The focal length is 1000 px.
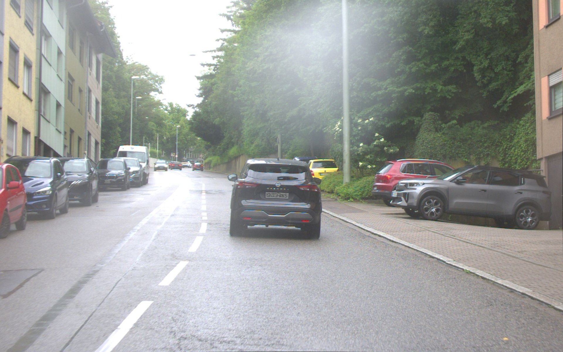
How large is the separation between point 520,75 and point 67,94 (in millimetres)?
22418

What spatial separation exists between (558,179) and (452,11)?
12.2 meters

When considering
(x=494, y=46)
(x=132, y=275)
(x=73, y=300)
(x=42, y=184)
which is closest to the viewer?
(x=73, y=300)

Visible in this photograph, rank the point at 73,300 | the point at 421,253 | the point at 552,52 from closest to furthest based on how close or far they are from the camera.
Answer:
the point at 73,300, the point at 421,253, the point at 552,52

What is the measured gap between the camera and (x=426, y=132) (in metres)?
39.0

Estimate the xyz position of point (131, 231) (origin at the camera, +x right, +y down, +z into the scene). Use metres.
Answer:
(-3.06, 1.21, 20.69)

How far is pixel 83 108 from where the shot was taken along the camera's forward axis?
5443 cm

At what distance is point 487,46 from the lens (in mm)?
37436

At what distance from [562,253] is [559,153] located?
12.7m

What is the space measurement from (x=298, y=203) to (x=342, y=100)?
71.7 ft

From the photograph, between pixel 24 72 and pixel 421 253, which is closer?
pixel 421 253

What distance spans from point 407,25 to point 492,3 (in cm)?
339

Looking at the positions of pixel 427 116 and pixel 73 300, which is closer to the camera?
pixel 73 300

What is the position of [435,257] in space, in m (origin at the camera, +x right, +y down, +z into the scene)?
(2.61, 1.41, 16.83)

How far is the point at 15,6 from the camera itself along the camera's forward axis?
35731mm

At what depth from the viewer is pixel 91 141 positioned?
190 feet

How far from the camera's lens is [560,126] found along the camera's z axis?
2873 centimetres

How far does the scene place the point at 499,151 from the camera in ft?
125

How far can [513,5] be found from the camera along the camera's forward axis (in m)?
36.1

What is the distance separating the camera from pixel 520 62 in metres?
36.9

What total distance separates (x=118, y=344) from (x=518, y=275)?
7303 millimetres

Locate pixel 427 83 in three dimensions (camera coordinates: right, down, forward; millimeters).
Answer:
(5567, -3334, 37858)
